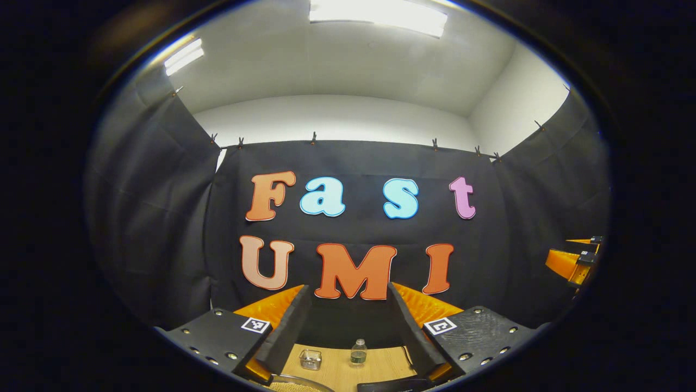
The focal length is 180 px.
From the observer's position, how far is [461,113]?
2.106m

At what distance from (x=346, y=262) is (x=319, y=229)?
0.188 meters

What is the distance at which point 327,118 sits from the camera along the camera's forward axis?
1.929 metres

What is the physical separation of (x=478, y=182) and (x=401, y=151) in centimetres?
44.8

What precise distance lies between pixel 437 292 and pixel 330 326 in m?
0.500

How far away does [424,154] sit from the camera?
83.0 cm

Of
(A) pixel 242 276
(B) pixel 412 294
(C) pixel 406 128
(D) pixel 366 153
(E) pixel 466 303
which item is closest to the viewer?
(B) pixel 412 294

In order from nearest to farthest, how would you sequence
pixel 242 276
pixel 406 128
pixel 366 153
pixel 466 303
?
pixel 466 303, pixel 242 276, pixel 366 153, pixel 406 128

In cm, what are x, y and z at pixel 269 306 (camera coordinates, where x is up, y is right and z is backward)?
(-8.4, -5.4, -8.9)

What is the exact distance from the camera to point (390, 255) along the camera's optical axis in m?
0.643

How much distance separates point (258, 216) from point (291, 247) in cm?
23.4

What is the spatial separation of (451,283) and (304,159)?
956 mm

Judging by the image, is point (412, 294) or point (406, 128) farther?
point (406, 128)

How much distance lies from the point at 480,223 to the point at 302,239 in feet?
2.519

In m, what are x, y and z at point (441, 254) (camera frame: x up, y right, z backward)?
(-0.252, 0.372, -0.585)

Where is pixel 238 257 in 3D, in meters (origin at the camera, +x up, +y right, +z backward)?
(-0.319, -0.517, -0.664)

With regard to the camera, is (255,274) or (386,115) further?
(386,115)

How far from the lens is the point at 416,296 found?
10.6 cm

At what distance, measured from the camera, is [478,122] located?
175.9cm

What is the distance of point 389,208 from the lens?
738 millimetres

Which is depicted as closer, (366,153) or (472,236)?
(472,236)

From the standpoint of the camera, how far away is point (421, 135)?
5.923 ft

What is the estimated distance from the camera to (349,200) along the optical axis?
2.527 feet
